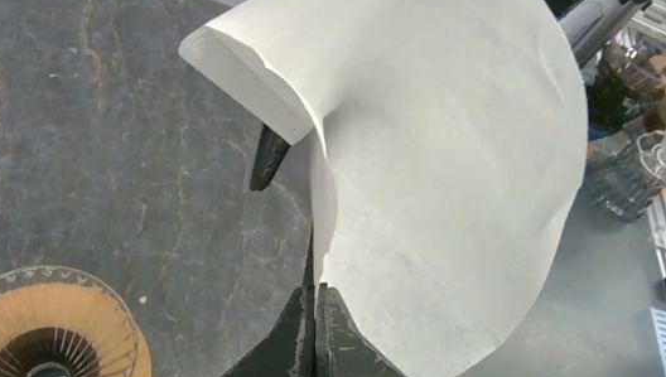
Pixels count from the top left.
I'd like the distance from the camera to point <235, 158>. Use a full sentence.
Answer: Point <235, 158> appears at a camera distance of 0.642 m.
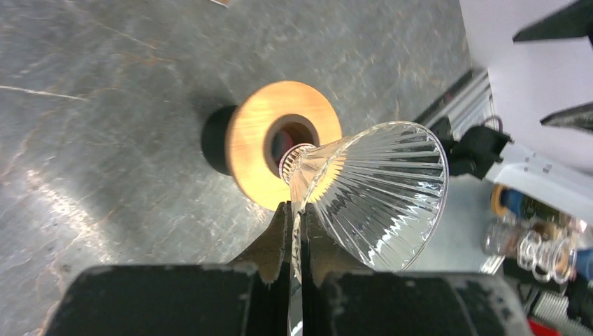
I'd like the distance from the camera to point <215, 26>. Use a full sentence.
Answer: Point <215, 26> appears at a camera distance of 0.365 m.
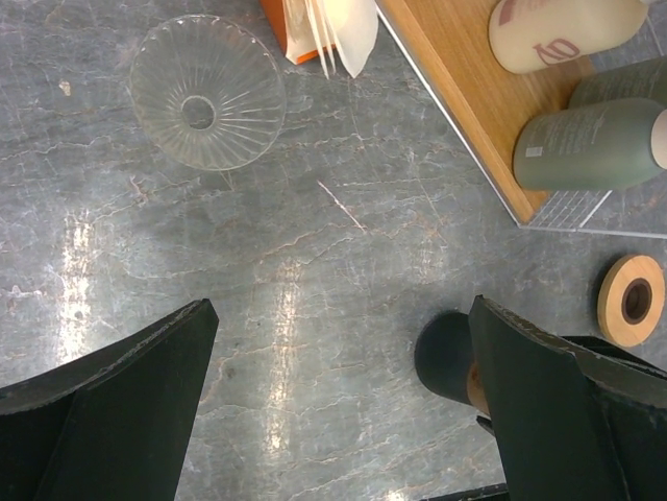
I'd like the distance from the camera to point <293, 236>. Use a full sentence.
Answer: Point <293, 236> appears at a camera distance of 0.401 m.
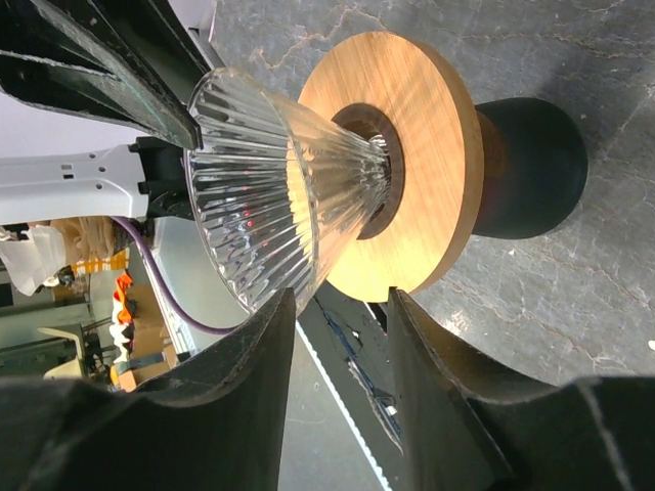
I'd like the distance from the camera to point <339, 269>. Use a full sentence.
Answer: Point <339, 269> appears at a camera distance of 0.220 m.
